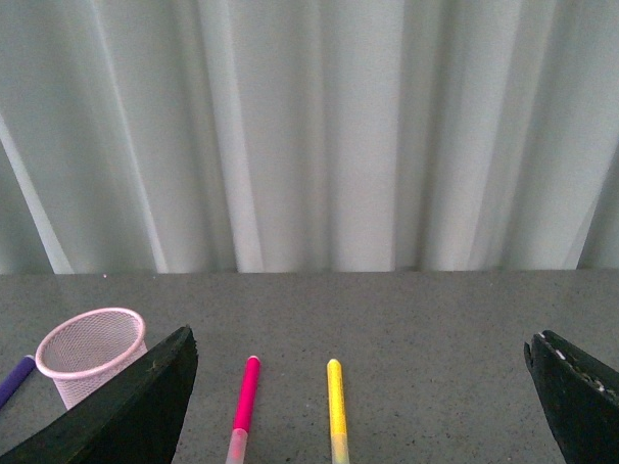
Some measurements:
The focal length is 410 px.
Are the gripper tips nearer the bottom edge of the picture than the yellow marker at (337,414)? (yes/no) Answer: No.
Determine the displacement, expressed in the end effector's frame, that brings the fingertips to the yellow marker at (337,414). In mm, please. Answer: Right: 6 mm; down: 268 mm; forward: 187 mm.
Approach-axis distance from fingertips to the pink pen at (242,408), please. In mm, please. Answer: Approx. 194 mm.
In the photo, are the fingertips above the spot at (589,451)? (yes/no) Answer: Yes.
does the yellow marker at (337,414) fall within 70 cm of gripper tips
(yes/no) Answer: Yes.
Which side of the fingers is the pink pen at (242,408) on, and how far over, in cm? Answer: Left: 8.9 cm.
